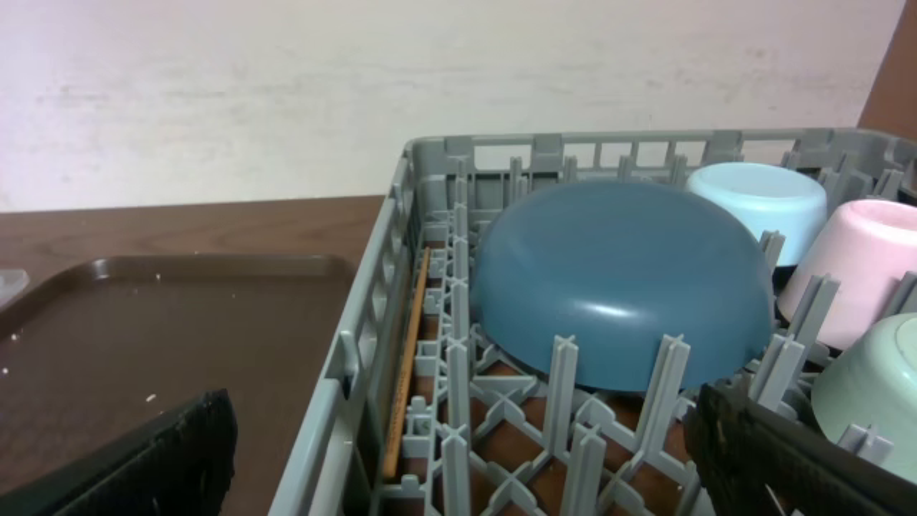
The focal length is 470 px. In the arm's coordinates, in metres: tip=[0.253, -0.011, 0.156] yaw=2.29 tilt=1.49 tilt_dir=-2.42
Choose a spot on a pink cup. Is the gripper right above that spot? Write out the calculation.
Pink cup: at (864, 248)
Spot straight below the gripper: below the image
Offset right in the image ~ 0.246 m
Offset up in the image ~ 0.186 m
Image right, in the arm's axes = (cos(yaw), sin(yaw)) = (cos(2.29), sin(2.29)) = (-0.659, 0.752)
Image up, in the arm's axes = (-sin(yaw), cos(yaw)) = (-0.752, -0.659)
Move = offset right * image right + offset up * image up = 0.246 * (-0.659, 0.752) + 0.186 * (-0.752, -0.659) = (-0.302, 0.062) m
Goal = tip + move = (0.253, -0.011) + (-0.302, 0.062) = (-0.049, 0.051) m
Distance to move = sqrt((-0.302)**2 + 0.062**2) = 0.308 m
Lined up (within 0.02 m)? 0.308 >= 0.02, so no
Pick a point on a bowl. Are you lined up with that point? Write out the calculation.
Bowl: at (619, 264)
Spot straight below the gripper: below the image
Offset right in the image ~ 0.091 m
Offset up in the image ~ 0.168 m
Image right, in the arm's axes = (cos(yaw), sin(yaw)) = (cos(2.29), sin(2.29)) = (-0.659, 0.752)
Image up, in the arm's axes = (-sin(yaw), cos(yaw)) = (-0.752, -0.659)
Move = offset right * image right + offset up * image up = 0.091 * (-0.659, 0.752) + 0.168 * (-0.752, -0.659) = (-0.186, -0.042) m
Goal = tip + move = (0.253, -0.011) + (-0.186, -0.042) = (0.067, -0.053) m
Distance to move = sqrt((-0.186)**2 + (-0.042)**2) = 0.191 m
Lined up (within 0.02 m)? 0.191 >= 0.02, so no
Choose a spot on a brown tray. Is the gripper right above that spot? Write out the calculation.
Brown tray: at (138, 331)
Spot straight below the gripper: below the image
Offset right in the image ~ -0.274 m
Offset up in the image ~ 0.236 m
Image right, in the arm's axes = (cos(yaw), sin(yaw)) = (cos(2.29), sin(2.29)) = (-0.659, 0.752)
Image up, in the arm's axes = (-sin(yaw), cos(yaw)) = (-0.752, -0.659)
Move = offset right * image right + offset up * image up = -0.274 * (-0.659, 0.752) + 0.236 * (-0.752, -0.659) = (0.003, -0.362) m
Goal = tip + move = (0.253, -0.011) + (0.003, -0.362) = (0.256, -0.373) m
Distance to move = sqrt(0.003**2 + (-0.362)**2) = 0.362 m
Lined up (within 0.02 m)? 0.362 >= 0.02, so no
